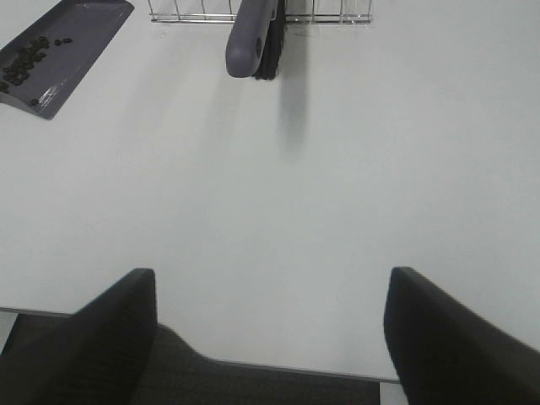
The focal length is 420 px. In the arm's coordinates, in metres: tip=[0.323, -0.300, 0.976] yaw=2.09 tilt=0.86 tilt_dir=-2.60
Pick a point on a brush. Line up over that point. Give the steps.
Brush: at (254, 34)
Where the gripper would land: (269, 376)
Offset right in the image: about -0.011 m
Offset up in the image: about 0.246 m
Image right, in the arm's axes = (cos(yaw), sin(yaw)) = (cos(2.09), sin(2.09)) = (-0.496, 0.868)
Image up, in the arm's axes = (-sin(yaw), cos(yaw)) = (-0.868, -0.496)
Move = offset right * image right + offset up * image up = -0.011 * (-0.496, 0.868) + 0.246 * (-0.868, -0.496) = (-0.208, -0.132) m
New position = tip + move = (0.323, -0.300) + (-0.208, -0.132) = (0.115, -0.432) m
Length of the move = sqrt((-0.208)^2 + (-0.132)^2) = 0.246 m
Lined up already (within 0.02 m)? 0.246 >= 0.02, so no
